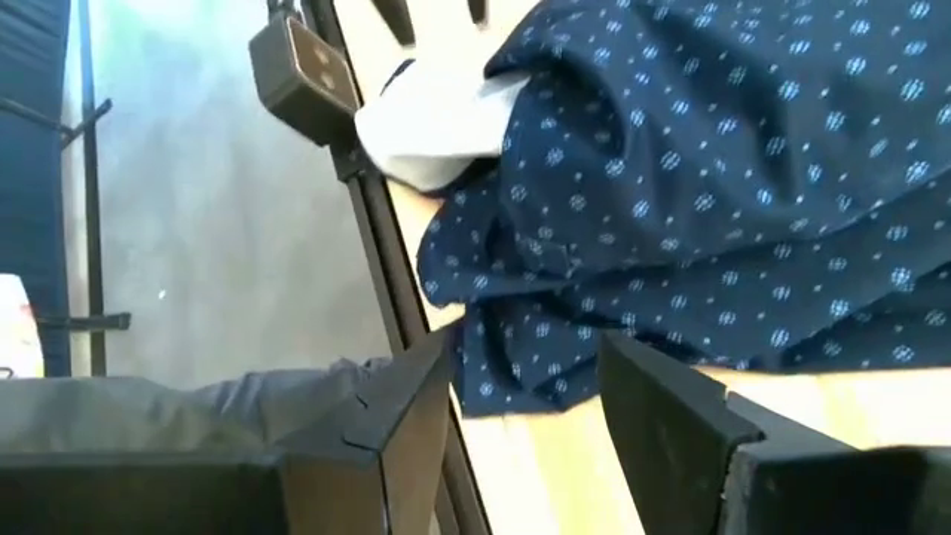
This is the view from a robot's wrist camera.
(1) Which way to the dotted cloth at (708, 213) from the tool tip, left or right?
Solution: Right.
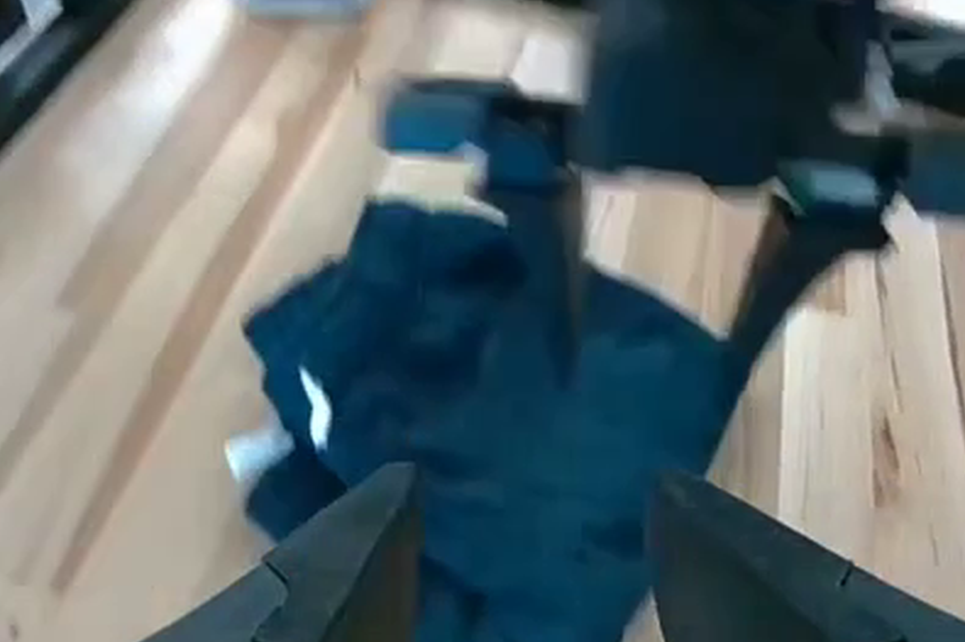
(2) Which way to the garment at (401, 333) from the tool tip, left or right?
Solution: Left.
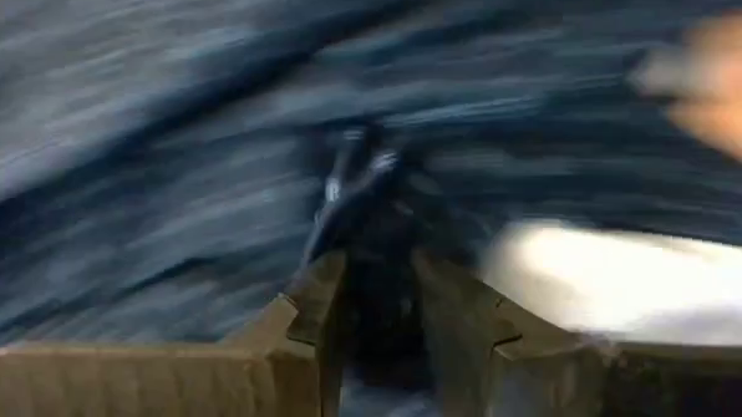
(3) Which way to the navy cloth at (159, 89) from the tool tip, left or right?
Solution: Left.
